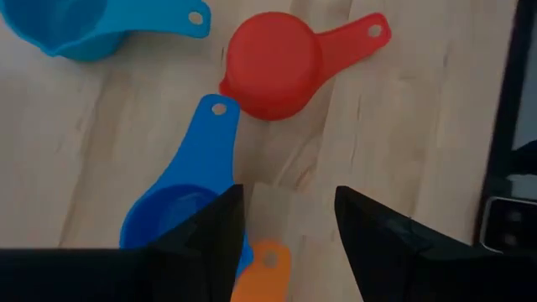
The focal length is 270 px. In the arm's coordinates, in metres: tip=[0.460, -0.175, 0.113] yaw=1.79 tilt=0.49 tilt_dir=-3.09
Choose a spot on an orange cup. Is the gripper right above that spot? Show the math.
Orange cup: pixel (262, 270)
Where the gripper would land: (272, 196)
Offset right in the image ≈ -0.007 m
Offset up in the image ≈ -0.056 m
Image right, in the arm's axes = (cos(yaw), sin(yaw)) = (cos(1.79), sin(1.79)) = (-0.217, 0.976)
Image up, in the arm's axes = (-sin(yaw), cos(yaw)) = (-0.976, -0.217)
Move = offset right · image right + offset up · image up = -0.007 · (-0.217, 0.976) + (-0.056) · (-0.976, -0.217) = (0.056, 0.005) m
New position = tip + move = (0.460, -0.175) + (0.056, 0.005) = (0.516, -0.170) m
Distance to move = √(0.056² + 0.005²) = 0.056 m
Lined up (within 0.02 m)? 0.056 ≥ 0.02, so no
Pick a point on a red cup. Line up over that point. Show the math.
Red cup: pixel (273, 65)
Where the gripper would land: (272, 196)
Offset right in the image ≈ -0.003 m
Offset up in the image ≈ 0.086 m
Image right, in the arm's axes = (cos(yaw), sin(yaw)) = (cos(1.79), sin(1.79)) = (-0.217, 0.976)
Image up, in the arm's axes = (-sin(yaw), cos(yaw)) = (-0.976, -0.217)
Move = offset right · image right + offset up · image up = -0.003 · (-0.217, 0.976) + 0.086 · (-0.976, -0.217) = (-0.083, -0.022) m
New position = tip + move = (0.460, -0.175) + (-0.083, -0.022) = (0.377, -0.197) m
Distance to move = √((-0.083)² + (-0.022)²) = 0.086 m
Lined up already (within 0.02 m)? 0.086 ≥ 0.02, so no
